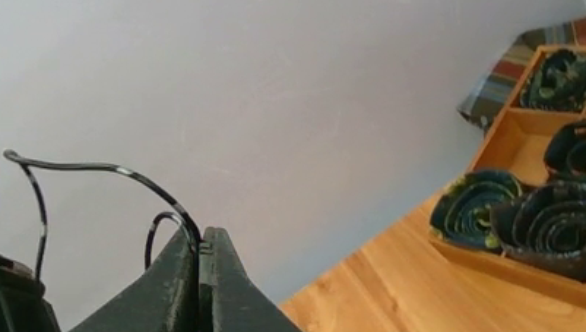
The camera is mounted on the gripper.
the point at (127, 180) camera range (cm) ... 71
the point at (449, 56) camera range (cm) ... 78
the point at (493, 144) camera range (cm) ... 71
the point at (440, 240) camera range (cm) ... 66
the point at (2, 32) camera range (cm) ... 60
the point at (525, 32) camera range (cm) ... 80
